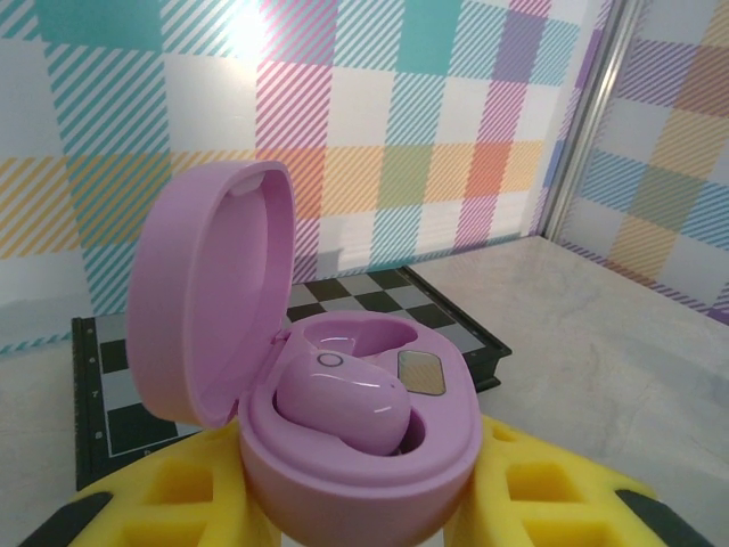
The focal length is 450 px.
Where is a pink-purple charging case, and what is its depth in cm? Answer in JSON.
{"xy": [209, 348], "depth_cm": 8.0}
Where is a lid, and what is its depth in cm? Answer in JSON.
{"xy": [213, 261], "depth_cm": 8.1}
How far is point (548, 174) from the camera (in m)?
0.822
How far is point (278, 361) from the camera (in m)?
0.081
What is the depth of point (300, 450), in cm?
5.9
